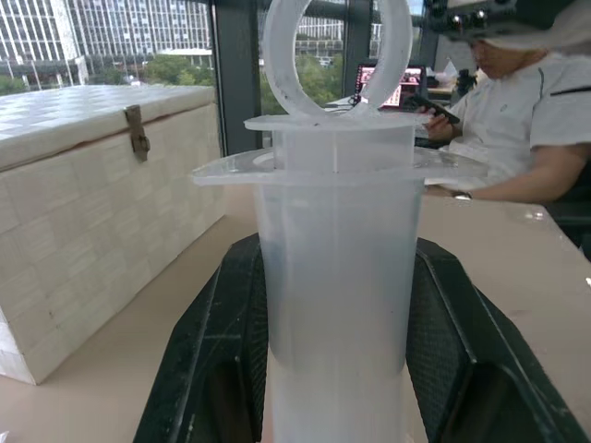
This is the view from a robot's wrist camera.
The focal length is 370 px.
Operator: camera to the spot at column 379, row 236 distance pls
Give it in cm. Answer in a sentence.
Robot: The spot at column 379, row 236 is at a depth of 7.1 centimeters.
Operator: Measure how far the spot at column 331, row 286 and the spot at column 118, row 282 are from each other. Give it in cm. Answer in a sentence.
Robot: Measured in 3D, the distance from the spot at column 331, row 286 to the spot at column 118, row 282 is 32.1 centimeters.
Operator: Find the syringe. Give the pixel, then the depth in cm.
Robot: column 336, row 277, 7.4 centimeters
